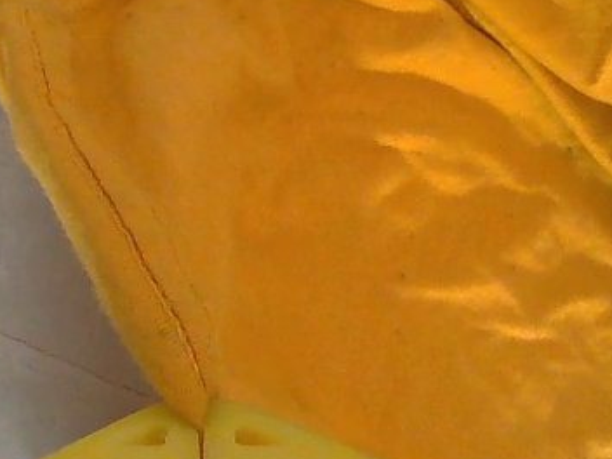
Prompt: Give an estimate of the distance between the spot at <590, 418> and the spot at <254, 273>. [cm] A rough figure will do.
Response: 16

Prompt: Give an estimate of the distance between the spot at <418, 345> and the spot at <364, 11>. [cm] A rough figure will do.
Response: 12

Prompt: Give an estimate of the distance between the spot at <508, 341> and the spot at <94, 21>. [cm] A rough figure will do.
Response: 19

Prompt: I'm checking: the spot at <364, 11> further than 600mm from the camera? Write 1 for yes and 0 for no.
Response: 0

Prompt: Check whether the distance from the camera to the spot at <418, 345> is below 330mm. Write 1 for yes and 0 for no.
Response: 1

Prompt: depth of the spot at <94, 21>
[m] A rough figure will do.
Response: 0.19

